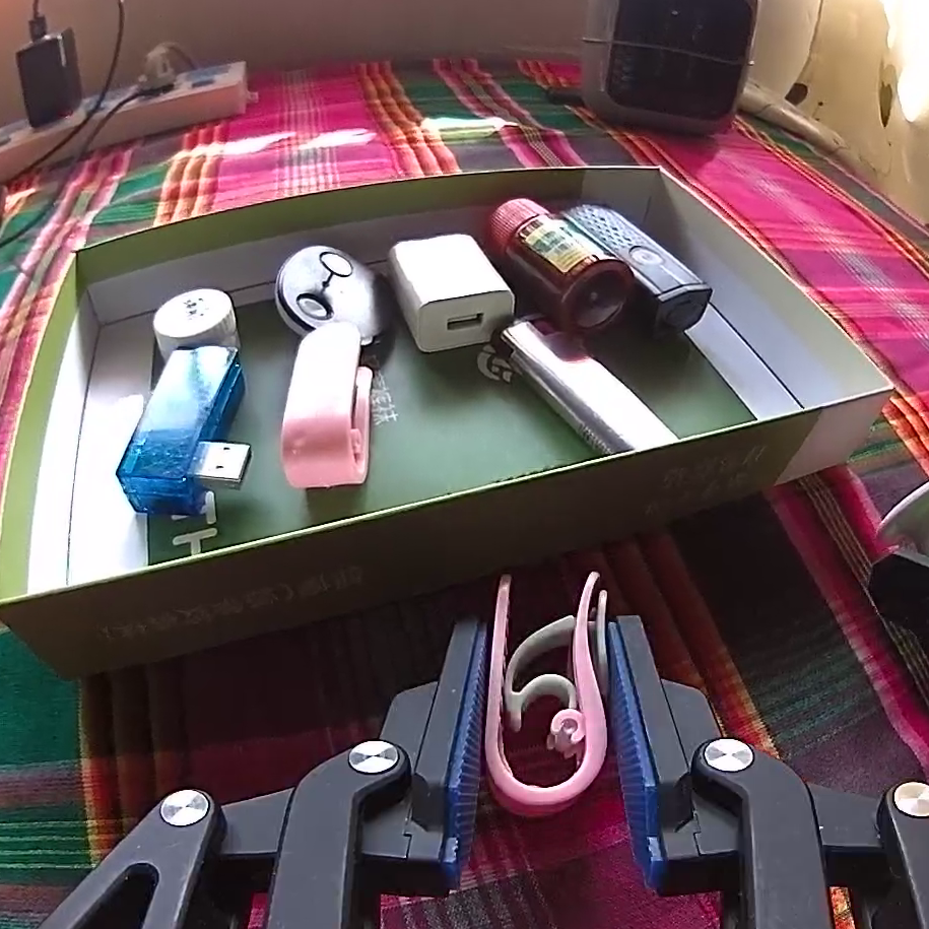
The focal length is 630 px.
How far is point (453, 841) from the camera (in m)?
0.068
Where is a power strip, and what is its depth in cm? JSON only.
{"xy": [132, 117], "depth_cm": 30.3}
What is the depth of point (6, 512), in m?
0.099
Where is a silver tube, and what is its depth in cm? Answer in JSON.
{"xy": [585, 400], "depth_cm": 17.6}
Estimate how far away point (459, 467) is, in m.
0.168
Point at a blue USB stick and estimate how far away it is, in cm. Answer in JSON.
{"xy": [179, 436], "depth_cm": 14.3}
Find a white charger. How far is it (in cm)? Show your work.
Pixel: (448, 293)
Endpoints: (399, 302), (503, 280)
Span in pixels = √((503 − 399)² + (302 − 280)²) = 106 px
Physical span ≈ 3.4 cm
Depth = focal length × physical span / span in pixels = 630 × 3.4 / 106 = 20.2 cm
